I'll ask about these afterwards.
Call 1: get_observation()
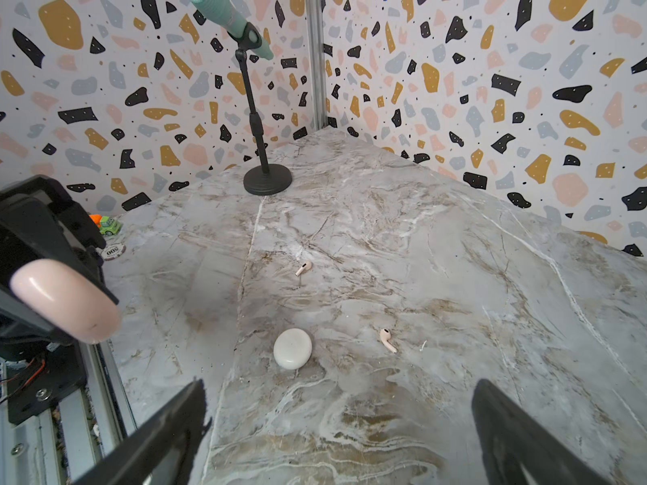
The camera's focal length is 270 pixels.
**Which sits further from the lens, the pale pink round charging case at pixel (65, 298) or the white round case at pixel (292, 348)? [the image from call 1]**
the white round case

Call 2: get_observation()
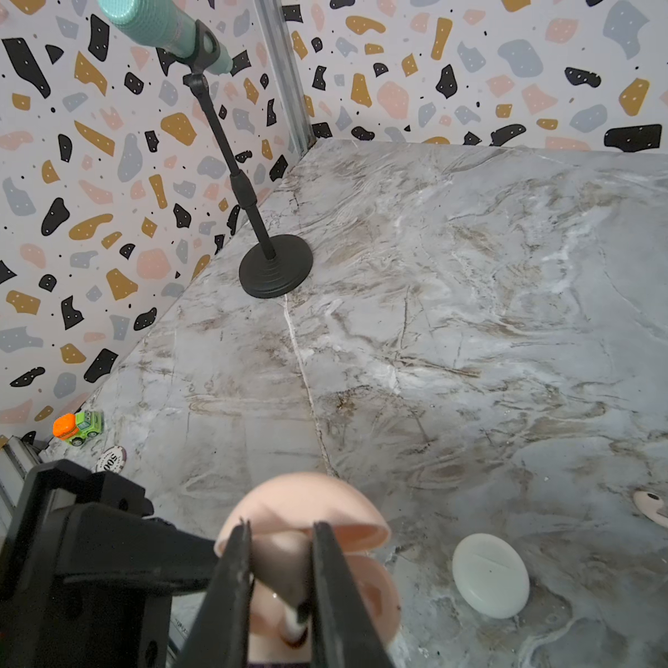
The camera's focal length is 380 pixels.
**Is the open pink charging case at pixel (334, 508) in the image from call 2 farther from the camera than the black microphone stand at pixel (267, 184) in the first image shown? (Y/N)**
N

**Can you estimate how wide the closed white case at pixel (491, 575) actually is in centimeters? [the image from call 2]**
4.9 cm

